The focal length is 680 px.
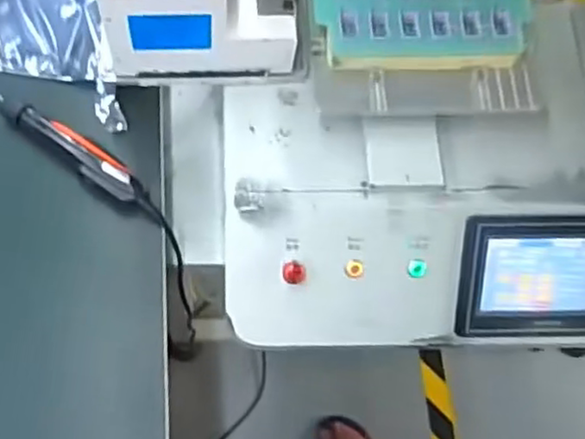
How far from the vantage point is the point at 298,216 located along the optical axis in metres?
0.750

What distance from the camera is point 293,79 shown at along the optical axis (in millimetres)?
793

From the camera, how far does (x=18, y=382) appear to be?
757 mm

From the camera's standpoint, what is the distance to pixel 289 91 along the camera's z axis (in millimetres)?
791

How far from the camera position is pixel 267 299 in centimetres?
76.2

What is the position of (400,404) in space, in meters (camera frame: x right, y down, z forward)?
(0.221, 0.388, 1.443)

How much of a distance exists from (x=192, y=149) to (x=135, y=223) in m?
0.172

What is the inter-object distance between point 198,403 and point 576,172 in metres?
0.914

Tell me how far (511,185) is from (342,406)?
80.2 cm

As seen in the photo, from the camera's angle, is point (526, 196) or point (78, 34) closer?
point (526, 196)

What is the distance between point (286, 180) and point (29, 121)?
328 millimetres

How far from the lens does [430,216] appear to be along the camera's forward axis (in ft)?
2.525

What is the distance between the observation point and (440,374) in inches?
59.38

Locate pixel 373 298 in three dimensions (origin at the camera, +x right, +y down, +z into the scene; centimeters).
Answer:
(8.9, 9.1, 78.5)

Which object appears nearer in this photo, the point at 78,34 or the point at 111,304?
the point at 111,304

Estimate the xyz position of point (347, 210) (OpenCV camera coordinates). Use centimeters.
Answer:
(5.8, -0.9, 75.9)

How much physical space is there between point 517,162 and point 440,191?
11.1 centimetres

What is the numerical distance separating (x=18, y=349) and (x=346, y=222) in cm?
41.1

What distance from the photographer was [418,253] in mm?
775

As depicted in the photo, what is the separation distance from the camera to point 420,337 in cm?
79.7
